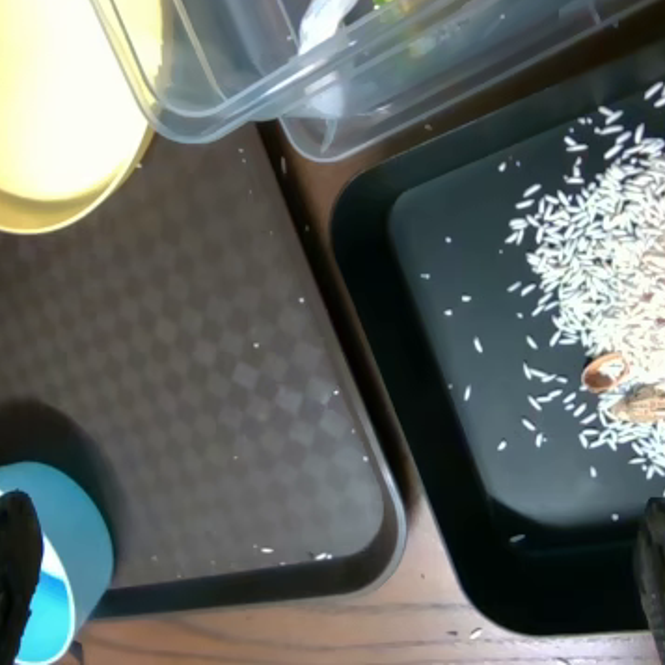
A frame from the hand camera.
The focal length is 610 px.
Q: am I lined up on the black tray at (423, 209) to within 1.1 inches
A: No
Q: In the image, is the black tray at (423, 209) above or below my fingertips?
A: Above
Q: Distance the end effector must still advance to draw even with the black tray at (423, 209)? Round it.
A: 7 inches
